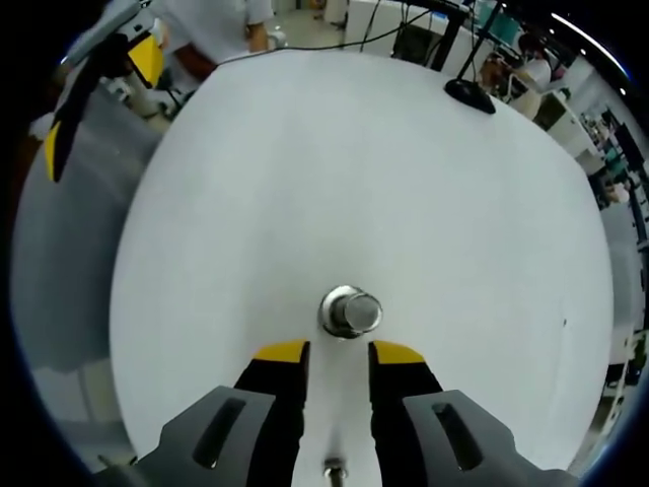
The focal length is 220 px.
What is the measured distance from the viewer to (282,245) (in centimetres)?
16.3

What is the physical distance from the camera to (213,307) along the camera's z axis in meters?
0.144

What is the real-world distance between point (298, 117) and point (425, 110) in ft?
0.568

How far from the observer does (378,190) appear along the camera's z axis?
184 mm

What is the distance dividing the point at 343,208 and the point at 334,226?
0.018 m

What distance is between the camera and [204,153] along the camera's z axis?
0.611 feet

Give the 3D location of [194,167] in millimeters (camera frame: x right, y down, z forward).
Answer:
(-145, -84, 180)

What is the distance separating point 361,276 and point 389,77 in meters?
0.315

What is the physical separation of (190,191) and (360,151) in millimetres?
173

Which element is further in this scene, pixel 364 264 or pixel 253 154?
pixel 253 154

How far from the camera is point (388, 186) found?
18.6cm

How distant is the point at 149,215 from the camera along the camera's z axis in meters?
0.162

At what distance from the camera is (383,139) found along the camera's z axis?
8.04 inches

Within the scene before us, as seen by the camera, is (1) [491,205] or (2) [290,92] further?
(2) [290,92]

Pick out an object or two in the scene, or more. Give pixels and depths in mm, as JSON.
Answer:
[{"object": "large bolt", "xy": [351, 310], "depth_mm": 89}]

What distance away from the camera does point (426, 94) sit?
0.248 metres

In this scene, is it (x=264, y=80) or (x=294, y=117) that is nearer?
(x=294, y=117)

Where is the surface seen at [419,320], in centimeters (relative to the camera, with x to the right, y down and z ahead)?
(6.8, 5.7, 15.2)
